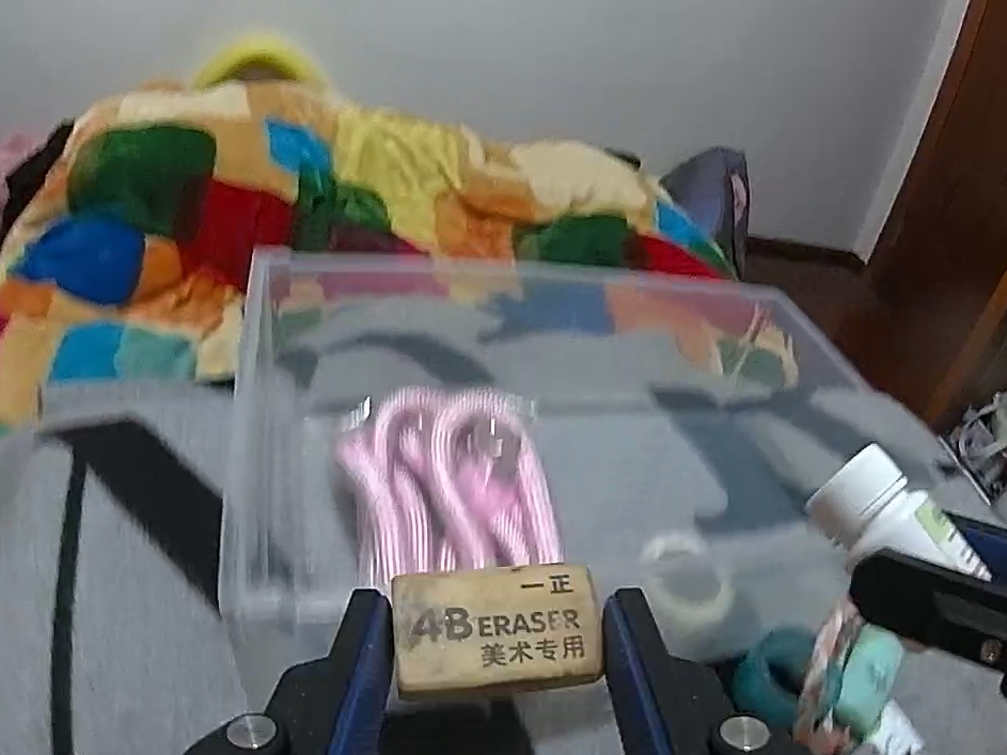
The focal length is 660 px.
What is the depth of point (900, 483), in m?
0.138
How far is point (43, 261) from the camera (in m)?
0.502
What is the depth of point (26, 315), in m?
0.450
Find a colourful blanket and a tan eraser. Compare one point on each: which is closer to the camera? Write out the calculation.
Colourful blanket: at (117, 276), depth ~ 52.1 cm
Tan eraser: at (480, 632), depth ~ 11.7 cm
Compare the depths: 11.7 < 52.1
Closer: tan eraser
